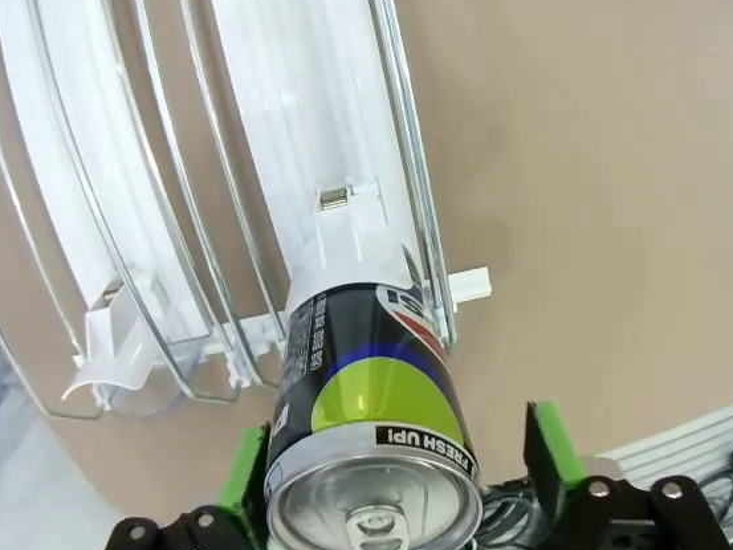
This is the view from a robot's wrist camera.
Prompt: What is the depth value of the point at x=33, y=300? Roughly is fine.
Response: Looks like 24 cm.

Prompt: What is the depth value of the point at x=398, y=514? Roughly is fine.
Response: Looks like 10 cm.

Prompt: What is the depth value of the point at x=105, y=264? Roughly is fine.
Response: Looks like 23 cm.

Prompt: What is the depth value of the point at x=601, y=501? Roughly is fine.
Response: Looks like 9 cm.

